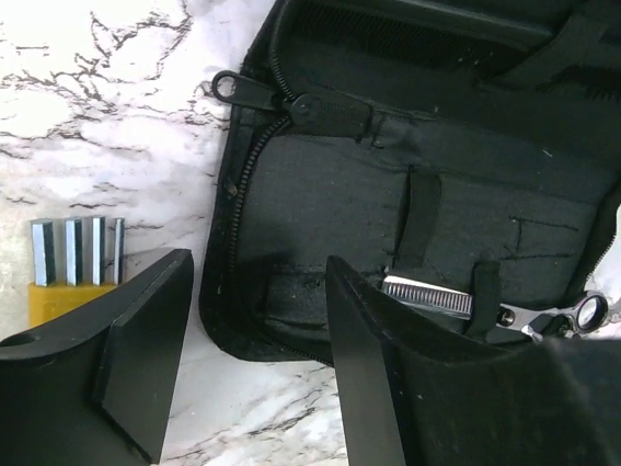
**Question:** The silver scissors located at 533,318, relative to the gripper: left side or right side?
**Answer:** Right

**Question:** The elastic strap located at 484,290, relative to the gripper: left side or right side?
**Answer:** Right

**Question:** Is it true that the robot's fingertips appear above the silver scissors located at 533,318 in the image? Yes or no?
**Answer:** Yes

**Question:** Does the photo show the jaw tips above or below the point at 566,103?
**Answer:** Below

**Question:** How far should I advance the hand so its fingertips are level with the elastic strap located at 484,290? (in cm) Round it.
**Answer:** Approximately 2 cm

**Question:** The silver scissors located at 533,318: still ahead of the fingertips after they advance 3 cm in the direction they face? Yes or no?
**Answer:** No

